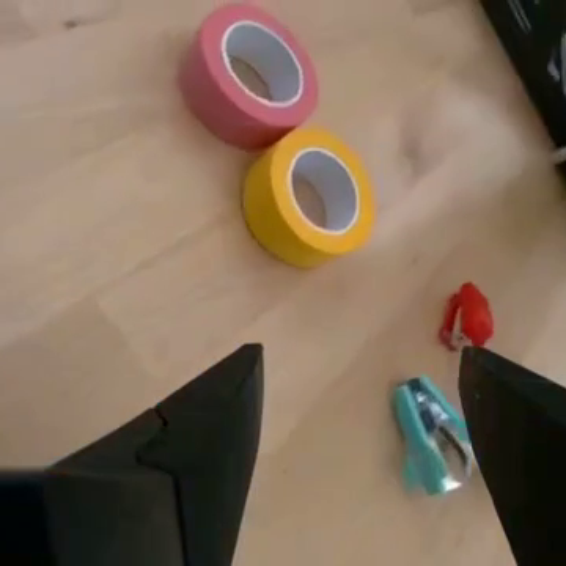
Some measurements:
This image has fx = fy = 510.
- depth reading for the pink tape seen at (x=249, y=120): 22.1 centimetres
- depth reading for the teal stapler: 25.6 centimetres
- depth reading for the yellow tape roll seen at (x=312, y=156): 23.7 centimetres
- claw alignment to the yellow tape roll: 1.4 centimetres left / 2.7 centimetres up
- sideways move to the pink tape: 4.1 centimetres left
- TCP lateral offset to the teal stapler: 4.8 centimetres right
